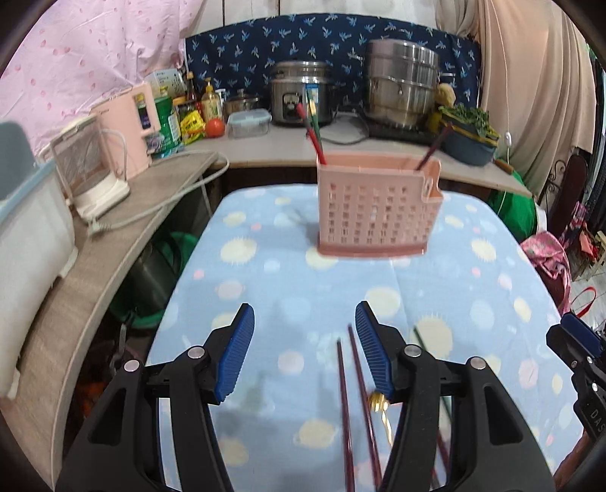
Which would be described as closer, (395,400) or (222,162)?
(395,400)

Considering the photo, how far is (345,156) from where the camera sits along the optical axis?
31.2cm

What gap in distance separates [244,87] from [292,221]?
36.74 inches

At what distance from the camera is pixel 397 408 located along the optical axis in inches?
7.41

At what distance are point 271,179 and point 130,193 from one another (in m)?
0.374

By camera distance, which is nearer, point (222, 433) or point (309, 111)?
point (222, 433)

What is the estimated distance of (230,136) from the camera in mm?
756

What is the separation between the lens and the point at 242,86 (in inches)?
36.64

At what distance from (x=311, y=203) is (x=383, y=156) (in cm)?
19.9

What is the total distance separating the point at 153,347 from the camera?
0.795ft

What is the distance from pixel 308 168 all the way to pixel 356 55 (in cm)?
71.4

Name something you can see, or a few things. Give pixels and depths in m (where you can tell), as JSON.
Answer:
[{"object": "gold spoon", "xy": [381, 407], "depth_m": 0.191}, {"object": "pink kettle", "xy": [127, 129], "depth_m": 0.417}, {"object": "rice cooker", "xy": [301, 93]}, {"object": "steel steamer pot", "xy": [402, 87], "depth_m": 0.561}, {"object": "pink slotted utensil holder", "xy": [375, 212], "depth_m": 0.300}]

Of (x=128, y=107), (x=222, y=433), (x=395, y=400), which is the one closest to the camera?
(x=395, y=400)

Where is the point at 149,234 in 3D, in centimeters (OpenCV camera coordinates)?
(-25.7, -1.8, 32.7)

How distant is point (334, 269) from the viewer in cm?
34.0

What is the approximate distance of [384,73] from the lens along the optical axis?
0.564 metres

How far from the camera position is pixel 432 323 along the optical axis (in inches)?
10.23

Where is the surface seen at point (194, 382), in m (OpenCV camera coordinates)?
(-0.035, 0.044, 0.059)
